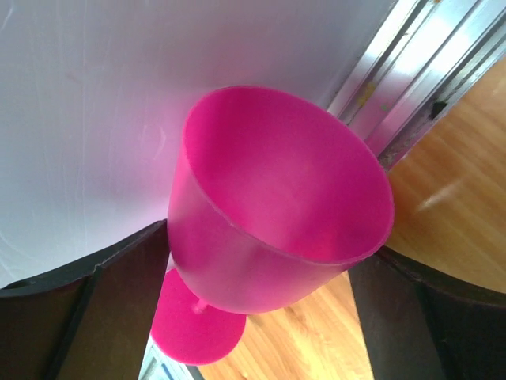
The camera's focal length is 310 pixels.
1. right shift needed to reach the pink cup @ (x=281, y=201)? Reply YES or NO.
YES
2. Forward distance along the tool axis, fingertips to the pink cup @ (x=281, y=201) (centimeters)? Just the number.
1.2
